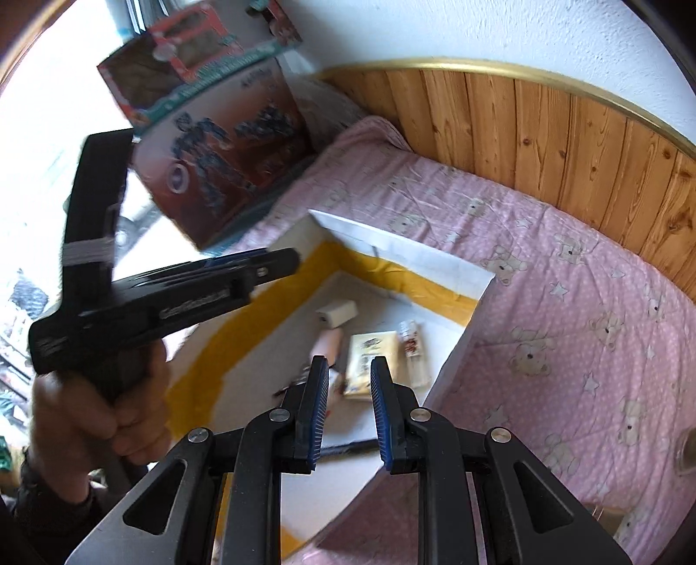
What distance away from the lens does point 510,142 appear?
0.35m

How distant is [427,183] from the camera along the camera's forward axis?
1.561 ft

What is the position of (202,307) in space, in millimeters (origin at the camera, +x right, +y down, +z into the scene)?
(-59, 10, 98)

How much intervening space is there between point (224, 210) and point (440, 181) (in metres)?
0.51

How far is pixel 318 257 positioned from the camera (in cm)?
35.0

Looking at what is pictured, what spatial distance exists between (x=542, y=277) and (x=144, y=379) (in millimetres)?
417

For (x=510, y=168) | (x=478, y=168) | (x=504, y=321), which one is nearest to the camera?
(x=504, y=321)

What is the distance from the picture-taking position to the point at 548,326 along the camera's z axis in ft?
0.82

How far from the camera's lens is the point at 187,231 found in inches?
21.76

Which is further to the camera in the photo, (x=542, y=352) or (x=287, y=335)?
(x=287, y=335)

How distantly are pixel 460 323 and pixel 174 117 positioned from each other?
652 millimetres

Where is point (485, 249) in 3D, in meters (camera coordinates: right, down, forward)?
(0.195, -0.049, 0.343)

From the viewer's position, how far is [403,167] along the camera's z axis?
1.727 feet

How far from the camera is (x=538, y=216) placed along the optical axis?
0.34 m

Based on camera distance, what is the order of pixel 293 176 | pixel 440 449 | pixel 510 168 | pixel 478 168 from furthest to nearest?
1. pixel 293 176
2. pixel 478 168
3. pixel 510 168
4. pixel 440 449

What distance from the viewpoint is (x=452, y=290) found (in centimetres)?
23.7

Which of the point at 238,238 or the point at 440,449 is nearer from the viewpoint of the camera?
the point at 440,449

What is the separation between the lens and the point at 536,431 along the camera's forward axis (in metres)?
0.19

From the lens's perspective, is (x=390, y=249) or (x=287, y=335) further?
(x=287, y=335)

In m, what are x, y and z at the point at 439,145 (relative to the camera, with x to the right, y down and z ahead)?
(0.188, -0.285, 0.480)

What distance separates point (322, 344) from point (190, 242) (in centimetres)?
48.9

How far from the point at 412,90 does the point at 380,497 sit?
0.64m

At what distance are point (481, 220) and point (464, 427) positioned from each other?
302 millimetres
